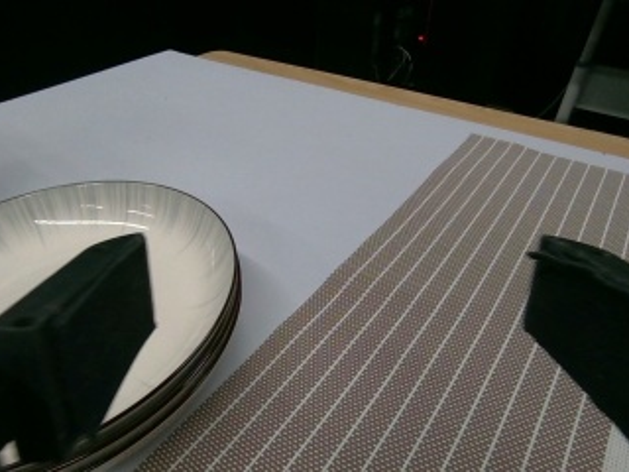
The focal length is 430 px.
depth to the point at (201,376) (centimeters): 17.3
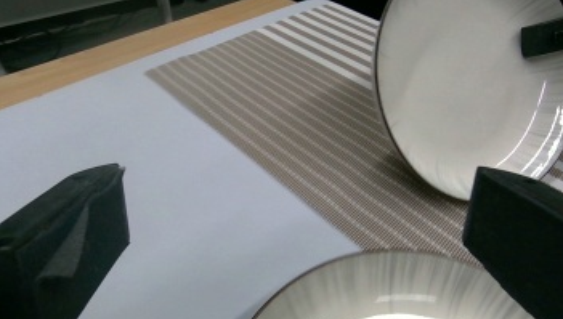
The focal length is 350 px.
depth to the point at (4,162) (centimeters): 25.3
